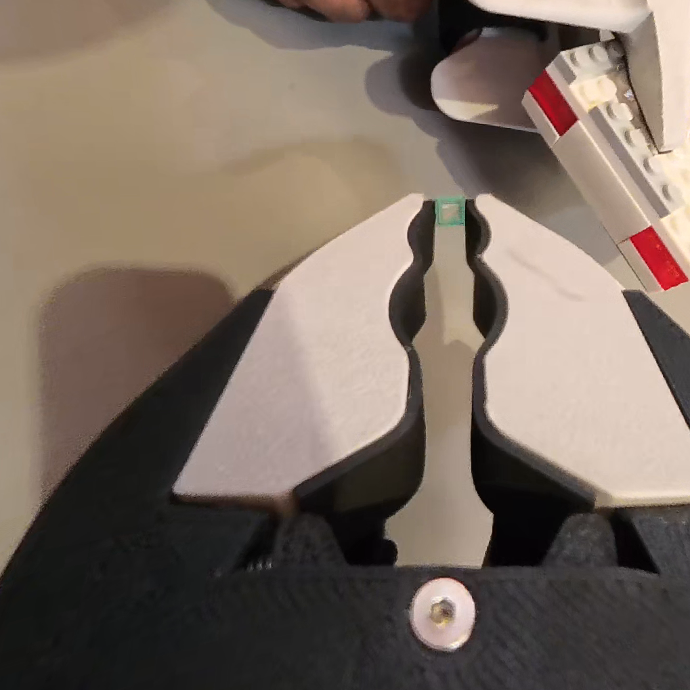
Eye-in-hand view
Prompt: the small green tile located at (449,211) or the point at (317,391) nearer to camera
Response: The point at (317,391)

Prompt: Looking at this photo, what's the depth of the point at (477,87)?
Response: 168 millimeters

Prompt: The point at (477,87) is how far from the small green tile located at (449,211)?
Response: 59 millimeters

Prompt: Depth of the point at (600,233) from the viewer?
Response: 196 millimeters

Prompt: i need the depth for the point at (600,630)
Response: 51 millimeters

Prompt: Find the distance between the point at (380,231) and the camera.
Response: 109 millimeters

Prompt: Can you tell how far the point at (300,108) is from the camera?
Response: 186 millimeters

